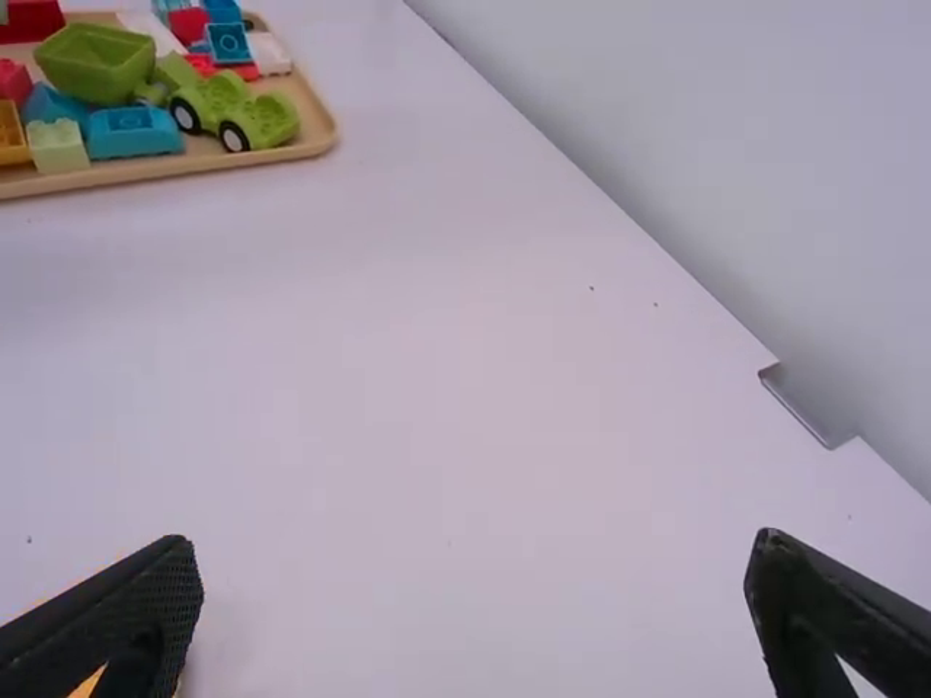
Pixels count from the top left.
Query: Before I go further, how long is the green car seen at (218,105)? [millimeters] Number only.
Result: 90
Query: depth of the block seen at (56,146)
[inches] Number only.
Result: 15.0
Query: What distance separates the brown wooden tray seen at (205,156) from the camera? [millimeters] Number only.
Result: 428
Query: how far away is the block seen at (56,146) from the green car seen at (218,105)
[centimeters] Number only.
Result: 11.6
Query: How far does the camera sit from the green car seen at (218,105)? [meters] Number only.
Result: 0.441
